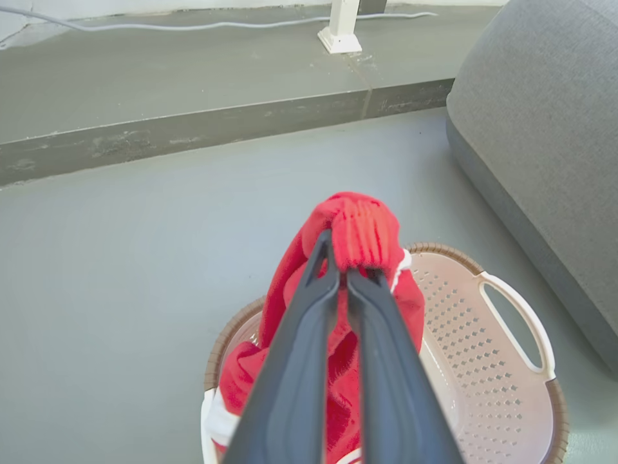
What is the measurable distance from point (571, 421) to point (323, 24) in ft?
2.650

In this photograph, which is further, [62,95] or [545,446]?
[62,95]

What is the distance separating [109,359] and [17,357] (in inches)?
4.04

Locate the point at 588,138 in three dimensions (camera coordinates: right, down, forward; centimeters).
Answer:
(29.7, -10.0, 30.5)

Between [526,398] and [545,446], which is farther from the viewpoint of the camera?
[526,398]

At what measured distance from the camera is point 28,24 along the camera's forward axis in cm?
55.9

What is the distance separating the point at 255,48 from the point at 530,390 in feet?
2.166

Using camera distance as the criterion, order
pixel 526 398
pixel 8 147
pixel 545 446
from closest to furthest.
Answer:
pixel 545 446, pixel 526 398, pixel 8 147

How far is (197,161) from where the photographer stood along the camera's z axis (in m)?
0.527

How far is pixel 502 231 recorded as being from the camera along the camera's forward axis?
0.518m

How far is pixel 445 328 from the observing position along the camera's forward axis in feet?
1.239

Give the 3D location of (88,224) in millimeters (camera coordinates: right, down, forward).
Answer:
(-308, -11, 455)

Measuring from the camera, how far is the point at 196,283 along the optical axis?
1.409 feet

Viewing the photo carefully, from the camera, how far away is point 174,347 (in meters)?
0.390

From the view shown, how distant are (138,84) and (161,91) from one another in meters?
0.043

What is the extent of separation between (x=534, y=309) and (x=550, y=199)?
0.187 m

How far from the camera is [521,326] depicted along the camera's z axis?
0.440 metres

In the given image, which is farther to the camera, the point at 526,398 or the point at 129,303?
the point at 129,303

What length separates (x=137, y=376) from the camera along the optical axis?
0.372 meters

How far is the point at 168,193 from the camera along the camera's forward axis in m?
0.492

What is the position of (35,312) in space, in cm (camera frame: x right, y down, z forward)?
(-33.0, 9.8, 39.3)

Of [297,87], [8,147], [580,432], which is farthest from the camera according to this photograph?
[297,87]

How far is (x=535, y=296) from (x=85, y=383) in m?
0.611
